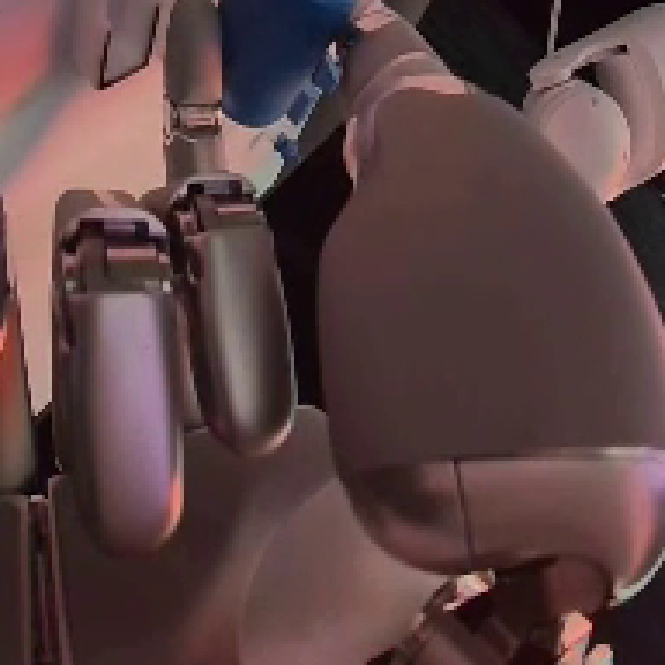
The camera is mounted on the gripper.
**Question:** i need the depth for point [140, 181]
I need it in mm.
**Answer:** I'd estimate 193 mm.

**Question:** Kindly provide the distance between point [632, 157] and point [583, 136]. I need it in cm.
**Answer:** Close to 6.1 cm.

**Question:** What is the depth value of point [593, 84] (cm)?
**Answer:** It's about 32.5 cm away.

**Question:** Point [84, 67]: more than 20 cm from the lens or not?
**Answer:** no

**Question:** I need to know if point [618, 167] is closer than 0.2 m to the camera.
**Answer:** no

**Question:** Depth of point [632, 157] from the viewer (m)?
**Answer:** I'd say 0.325 m.

